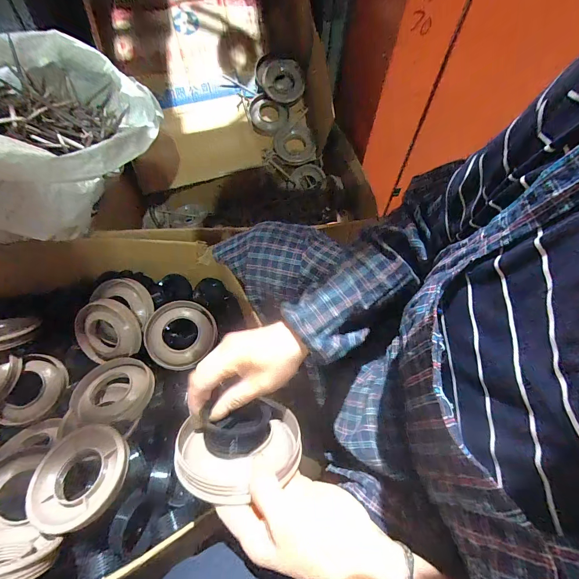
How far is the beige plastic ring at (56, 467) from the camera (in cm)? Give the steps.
Opposite edges: (119, 432), (36, 528)
Physical span ≈ 17.5 cm
Apparent span = √((119 - 36)² + (528 - 432)²) = 127 px
Focal length ≈ 310 px
Depth = focal length × physical span / apparent span = 310 × 17.5 / 127 = 42.7 cm
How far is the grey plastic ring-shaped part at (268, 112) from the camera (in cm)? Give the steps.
Opposite edges: (249, 106), (284, 126)
Physical span ≈ 12.7 cm
Apparent span = √((284 - 249)² + (126 - 106)²) = 40 px
Depth = focal length × physical span / apparent span = 310 × 12.7 / 40 = 98.4 cm
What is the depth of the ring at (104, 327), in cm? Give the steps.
Opposite edges: (74, 331), (141, 331)
Physical span ≈ 13.1 cm
Apparent span = 141 - 74 = 67 px
Depth = focal length × physical span / apparent span = 310 × 13.1 / 67 = 60.6 cm
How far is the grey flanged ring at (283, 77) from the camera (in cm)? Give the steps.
Opposite edges: (280, 57), (281, 104)
Physical span ≈ 14.7 cm
Apparent span = √((281 - 280)² + (104 - 57)²) = 47 px
Depth = focal length × physical span / apparent span = 310 × 14.7 / 47 = 97.0 cm
